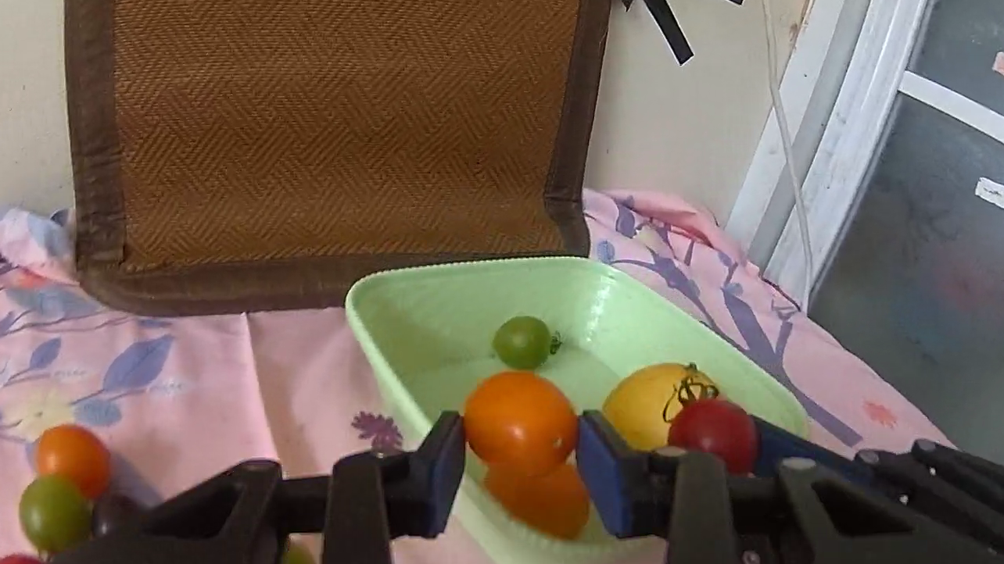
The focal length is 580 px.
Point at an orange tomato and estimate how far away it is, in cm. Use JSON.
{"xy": [516, 420], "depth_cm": 14.1}
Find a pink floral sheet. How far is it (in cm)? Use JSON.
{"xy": [225, 371], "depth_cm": 25.4}
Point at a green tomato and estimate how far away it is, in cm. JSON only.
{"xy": [51, 505], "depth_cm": 13.4}
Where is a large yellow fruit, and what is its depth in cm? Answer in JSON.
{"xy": [651, 395], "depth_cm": 23.3}
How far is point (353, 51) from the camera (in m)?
0.344
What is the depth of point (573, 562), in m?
0.157
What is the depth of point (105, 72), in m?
0.274
